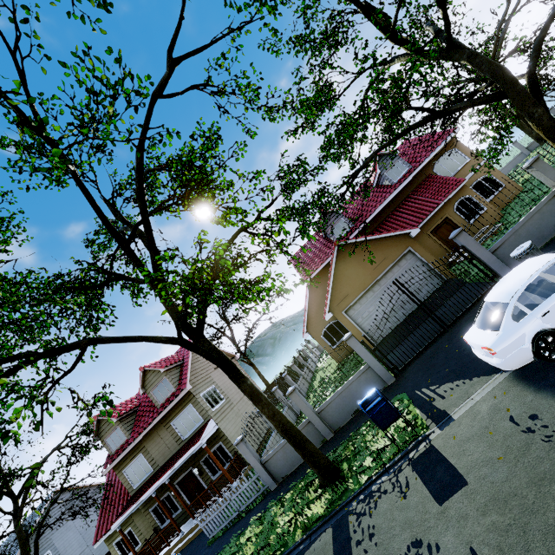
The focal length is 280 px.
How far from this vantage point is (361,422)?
10.3m

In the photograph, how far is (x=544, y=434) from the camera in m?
4.64

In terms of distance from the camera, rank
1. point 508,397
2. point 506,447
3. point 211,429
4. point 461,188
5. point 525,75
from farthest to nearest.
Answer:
point 461,188
point 211,429
point 525,75
point 508,397
point 506,447

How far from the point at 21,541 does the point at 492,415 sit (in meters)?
28.4

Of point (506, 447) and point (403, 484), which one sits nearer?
point (506, 447)

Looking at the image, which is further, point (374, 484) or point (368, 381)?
point (368, 381)

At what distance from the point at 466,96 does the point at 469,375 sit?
10.1 metres

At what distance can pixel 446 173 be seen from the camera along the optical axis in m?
20.5

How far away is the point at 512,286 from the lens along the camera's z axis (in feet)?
20.7

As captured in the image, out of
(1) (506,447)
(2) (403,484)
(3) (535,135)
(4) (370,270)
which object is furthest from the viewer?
(3) (535,135)

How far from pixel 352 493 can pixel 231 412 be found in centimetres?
1335

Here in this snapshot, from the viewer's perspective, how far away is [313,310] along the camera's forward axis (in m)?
22.1

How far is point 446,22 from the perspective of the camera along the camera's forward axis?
8.77 meters

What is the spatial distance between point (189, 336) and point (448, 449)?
7919mm

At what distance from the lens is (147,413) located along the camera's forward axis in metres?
18.9

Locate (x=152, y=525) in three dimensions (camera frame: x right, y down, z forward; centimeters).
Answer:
(-809, 1605, 1792)

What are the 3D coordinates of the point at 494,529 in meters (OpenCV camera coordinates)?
(3.20, 3.71, 4.08)

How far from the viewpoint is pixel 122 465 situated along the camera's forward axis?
1866 centimetres

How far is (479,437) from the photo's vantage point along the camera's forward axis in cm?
564

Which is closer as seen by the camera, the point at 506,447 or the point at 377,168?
the point at 506,447

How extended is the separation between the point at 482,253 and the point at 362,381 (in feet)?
22.3

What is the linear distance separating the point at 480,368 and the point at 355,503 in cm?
480

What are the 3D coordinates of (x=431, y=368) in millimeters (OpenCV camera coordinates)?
(5187, 3083, 9352)
